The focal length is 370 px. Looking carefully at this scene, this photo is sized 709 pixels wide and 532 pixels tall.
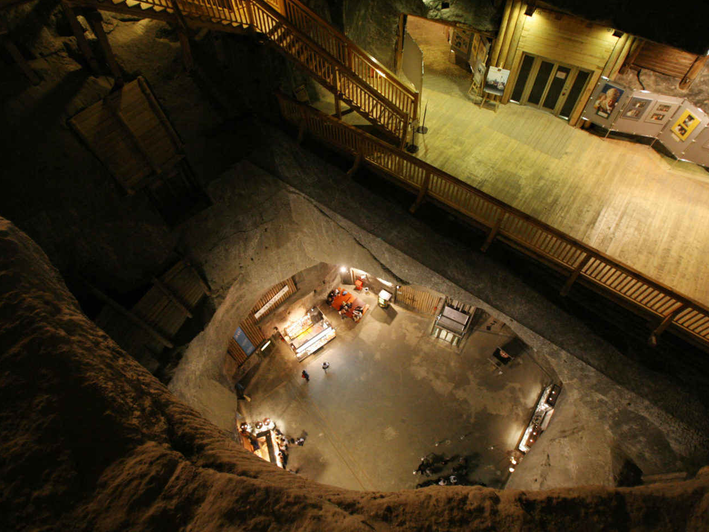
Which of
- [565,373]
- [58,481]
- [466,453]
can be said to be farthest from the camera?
[466,453]

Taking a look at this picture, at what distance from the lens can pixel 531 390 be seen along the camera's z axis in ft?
49.9

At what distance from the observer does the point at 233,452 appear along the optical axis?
451cm

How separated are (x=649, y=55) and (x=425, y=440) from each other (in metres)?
14.7

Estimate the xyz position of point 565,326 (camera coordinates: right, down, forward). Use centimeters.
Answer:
(464, 132, 808)

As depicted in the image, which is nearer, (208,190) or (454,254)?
(454,254)

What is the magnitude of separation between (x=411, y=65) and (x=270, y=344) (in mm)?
12646

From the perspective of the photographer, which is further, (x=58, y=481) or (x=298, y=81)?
(x=298, y=81)

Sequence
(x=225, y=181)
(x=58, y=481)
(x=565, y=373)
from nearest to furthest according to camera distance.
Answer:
(x=58, y=481) → (x=565, y=373) → (x=225, y=181)

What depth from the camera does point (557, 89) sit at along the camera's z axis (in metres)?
12.0

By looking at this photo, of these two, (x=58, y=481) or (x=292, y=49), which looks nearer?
(x=58, y=481)

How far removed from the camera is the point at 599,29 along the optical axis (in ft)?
34.0

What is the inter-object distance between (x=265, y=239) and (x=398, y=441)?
9268mm

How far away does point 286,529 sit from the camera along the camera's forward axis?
11.1 feet

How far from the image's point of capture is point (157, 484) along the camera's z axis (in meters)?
3.40

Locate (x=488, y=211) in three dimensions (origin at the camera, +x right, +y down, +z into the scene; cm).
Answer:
(318, -130, 874)

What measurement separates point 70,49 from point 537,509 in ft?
42.3

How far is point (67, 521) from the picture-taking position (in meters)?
3.10

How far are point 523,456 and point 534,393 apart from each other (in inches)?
101

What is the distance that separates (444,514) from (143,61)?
12.5 metres

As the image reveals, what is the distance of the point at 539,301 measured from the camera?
840 cm

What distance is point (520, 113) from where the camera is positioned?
12.5 metres

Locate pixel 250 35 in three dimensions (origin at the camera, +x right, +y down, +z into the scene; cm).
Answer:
(-275, -613, 987)
